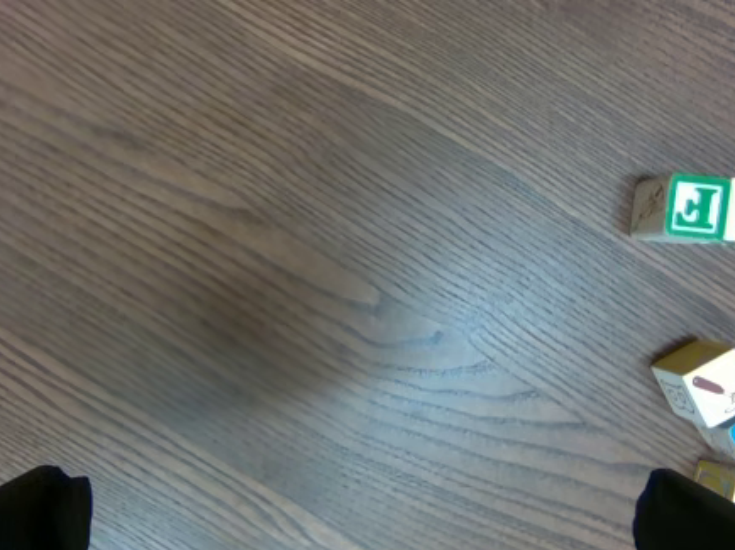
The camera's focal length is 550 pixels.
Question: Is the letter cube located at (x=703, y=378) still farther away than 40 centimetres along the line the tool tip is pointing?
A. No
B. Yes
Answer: A.

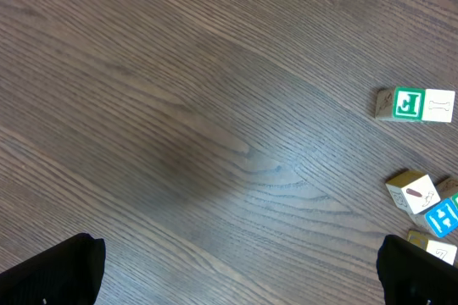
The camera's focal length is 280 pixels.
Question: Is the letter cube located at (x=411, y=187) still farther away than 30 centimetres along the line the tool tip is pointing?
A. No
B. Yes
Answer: A.

